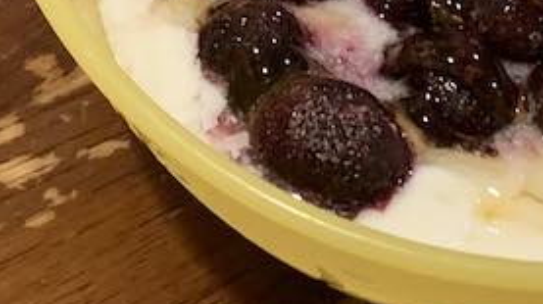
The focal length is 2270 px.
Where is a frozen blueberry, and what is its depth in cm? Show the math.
Pixel: (330, 142)
Edges: (255, 106), (404, 181)
Span in the image = √((404 - 255)² + (181 - 106)²) = 167 px
Physical span ≈ 1.7 cm
Depth = focal length · physical span / span in the image = 2270 · 1.7 / 167 = 23.1 cm
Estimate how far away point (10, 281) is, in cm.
25.2
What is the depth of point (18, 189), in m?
0.26
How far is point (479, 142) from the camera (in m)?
0.24
